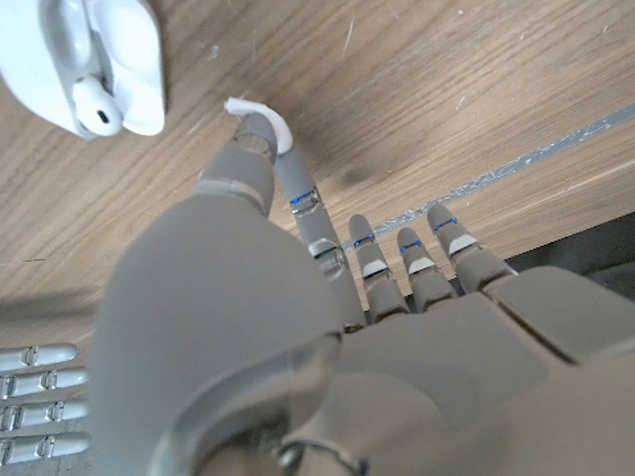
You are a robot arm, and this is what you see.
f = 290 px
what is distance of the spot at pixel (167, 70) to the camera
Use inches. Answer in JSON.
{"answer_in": 5.8}
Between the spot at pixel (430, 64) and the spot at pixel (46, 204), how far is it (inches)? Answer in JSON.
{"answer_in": 9.8}
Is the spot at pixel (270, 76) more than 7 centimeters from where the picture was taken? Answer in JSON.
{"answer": true}
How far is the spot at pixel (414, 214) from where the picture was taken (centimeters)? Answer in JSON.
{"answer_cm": 29.1}
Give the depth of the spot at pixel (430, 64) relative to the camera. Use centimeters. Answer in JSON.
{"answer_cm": 15.9}
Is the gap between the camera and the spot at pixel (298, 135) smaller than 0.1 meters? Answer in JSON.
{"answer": false}
